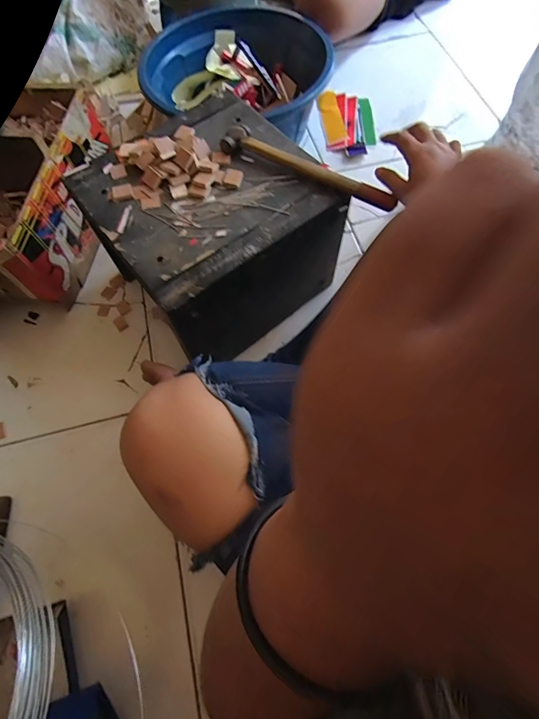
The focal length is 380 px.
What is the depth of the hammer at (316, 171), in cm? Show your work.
Edges: (224, 135), (396, 198)
Real size across the line of sight ≈ 23.1 cm
Apparent size = √((396 - 224)² + (198 - 135)²) = 183 px
Distance = focal length · real size / apparent size = 380 · 23.1 / 183 = 48.0 cm
